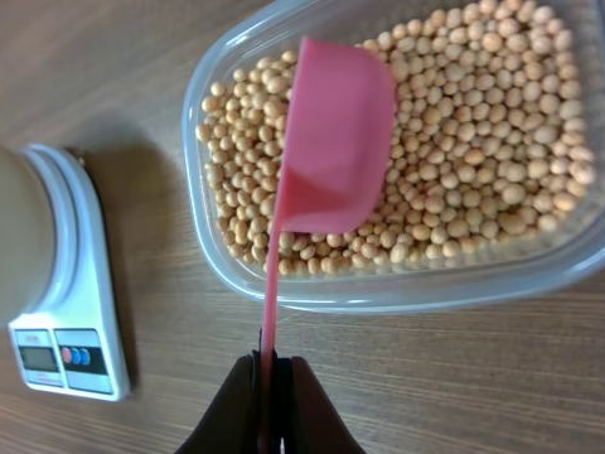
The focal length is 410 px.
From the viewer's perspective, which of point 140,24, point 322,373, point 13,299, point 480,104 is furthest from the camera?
point 140,24

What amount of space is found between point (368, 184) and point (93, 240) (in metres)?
0.250

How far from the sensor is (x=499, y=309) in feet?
0.622

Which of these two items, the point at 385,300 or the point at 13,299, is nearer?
the point at 385,300

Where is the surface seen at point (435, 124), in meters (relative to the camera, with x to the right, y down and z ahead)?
(0.052, -0.041, 0.166)

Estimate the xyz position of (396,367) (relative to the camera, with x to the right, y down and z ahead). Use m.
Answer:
(0.048, 0.072, 0.214)

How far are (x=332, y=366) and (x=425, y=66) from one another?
160 millimetres

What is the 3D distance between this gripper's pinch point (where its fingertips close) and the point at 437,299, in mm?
64

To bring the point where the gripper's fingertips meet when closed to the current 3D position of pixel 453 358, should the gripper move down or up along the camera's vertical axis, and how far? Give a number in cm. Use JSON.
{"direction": "down", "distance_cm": 2.8}

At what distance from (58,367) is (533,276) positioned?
0.375 m

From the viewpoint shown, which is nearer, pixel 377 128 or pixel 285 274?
pixel 377 128

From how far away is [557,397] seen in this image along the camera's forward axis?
0.180 m

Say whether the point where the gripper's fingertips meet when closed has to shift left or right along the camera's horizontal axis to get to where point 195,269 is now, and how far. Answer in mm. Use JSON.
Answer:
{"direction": "left", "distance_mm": 67}

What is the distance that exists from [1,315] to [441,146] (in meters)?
0.298

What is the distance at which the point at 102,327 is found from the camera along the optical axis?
0.302m

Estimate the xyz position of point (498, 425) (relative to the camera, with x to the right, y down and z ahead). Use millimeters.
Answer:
(89, 91, 192)

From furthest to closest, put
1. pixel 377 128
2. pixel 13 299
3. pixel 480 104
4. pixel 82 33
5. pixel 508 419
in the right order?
pixel 82 33 → pixel 13 299 → pixel 508 419 → pixel 480 104 → pixel 377 128

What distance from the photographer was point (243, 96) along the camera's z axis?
171 millimetres

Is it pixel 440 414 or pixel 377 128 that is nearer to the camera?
pixel 377 128

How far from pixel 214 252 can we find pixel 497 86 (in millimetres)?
129

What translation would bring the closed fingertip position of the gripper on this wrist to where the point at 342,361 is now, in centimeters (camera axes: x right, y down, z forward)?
(2.9, 4.0, 13.4)

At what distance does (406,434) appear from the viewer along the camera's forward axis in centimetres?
21.3

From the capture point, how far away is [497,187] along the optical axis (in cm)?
15.5

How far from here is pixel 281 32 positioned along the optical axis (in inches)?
6.35

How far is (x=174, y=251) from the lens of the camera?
288 millimetres

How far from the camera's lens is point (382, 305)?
143mm

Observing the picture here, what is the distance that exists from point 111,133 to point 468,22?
26.8 cm
